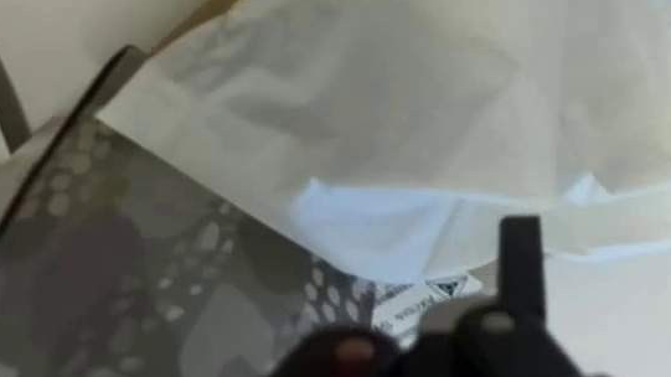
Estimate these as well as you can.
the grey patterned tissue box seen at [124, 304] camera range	23.9 centimetres
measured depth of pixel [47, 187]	24.4 centimetres
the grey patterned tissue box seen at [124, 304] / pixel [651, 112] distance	15.6 centimetres
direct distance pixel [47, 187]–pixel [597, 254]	16.8 centimetres
